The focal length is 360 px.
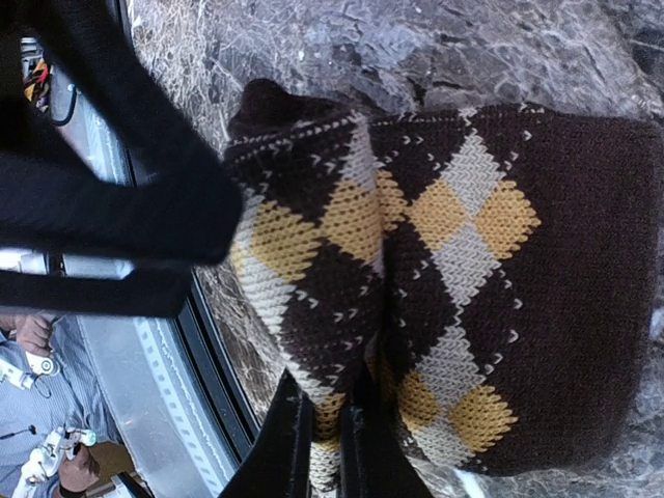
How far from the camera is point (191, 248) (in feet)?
0.17

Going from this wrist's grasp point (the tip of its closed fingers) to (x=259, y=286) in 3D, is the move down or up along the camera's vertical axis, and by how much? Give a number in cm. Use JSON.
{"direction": "up", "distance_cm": 2.2}

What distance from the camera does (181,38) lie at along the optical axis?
0.469 ft

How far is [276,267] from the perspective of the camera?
2.66 inches

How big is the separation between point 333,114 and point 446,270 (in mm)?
37

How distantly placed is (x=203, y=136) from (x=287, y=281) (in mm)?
100

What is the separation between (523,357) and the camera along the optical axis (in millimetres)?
58

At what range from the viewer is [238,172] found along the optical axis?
0.221ft

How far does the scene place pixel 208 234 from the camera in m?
0.05

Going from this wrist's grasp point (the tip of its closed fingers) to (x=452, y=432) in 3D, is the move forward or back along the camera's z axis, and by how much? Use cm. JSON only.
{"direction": "back", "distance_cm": 1.7}

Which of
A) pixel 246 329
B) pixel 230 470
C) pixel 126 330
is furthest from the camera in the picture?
pixel 126 330

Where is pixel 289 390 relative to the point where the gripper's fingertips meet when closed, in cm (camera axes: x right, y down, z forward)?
(-0.7, -0.3, -1.7)

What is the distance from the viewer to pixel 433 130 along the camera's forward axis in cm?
7.1

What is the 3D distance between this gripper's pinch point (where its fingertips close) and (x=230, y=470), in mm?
162

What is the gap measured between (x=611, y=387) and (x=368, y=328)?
52 mm

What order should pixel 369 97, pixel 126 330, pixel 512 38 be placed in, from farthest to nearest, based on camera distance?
pixel 126 330
pixel 369 97
pixel 512 38

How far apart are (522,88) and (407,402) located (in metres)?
0.07

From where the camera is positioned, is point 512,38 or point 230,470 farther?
point 230,470

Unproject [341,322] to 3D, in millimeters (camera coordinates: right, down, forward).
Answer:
(4, 14, 66)

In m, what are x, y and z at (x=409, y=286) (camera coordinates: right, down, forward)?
(0.018, 0.007, 0.070)

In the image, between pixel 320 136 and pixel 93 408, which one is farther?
pixel 93 408

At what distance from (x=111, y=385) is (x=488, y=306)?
486 mm

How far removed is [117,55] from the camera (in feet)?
0.15

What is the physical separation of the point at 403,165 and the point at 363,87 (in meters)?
0.03

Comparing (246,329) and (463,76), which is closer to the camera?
(463,76)

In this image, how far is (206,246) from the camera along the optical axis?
52 mm

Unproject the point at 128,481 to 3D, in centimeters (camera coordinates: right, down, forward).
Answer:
(-49.4, 59.2, 68.2)
